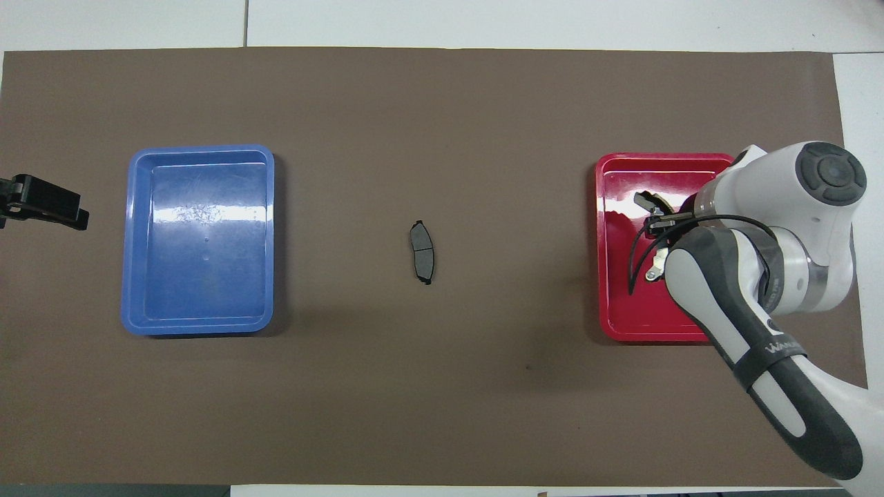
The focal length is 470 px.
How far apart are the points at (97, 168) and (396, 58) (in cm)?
59.3
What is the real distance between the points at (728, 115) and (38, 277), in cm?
130.0
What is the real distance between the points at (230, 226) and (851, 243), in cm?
88.3
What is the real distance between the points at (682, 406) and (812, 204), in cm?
49.0
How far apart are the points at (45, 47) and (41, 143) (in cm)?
19.5
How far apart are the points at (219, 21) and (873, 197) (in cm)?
126.9
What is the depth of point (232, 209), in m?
0.864
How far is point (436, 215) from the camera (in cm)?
86.7
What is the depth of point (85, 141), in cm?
88.6
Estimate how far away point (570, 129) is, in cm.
88.4
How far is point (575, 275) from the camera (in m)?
0.852
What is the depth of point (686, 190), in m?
0.869
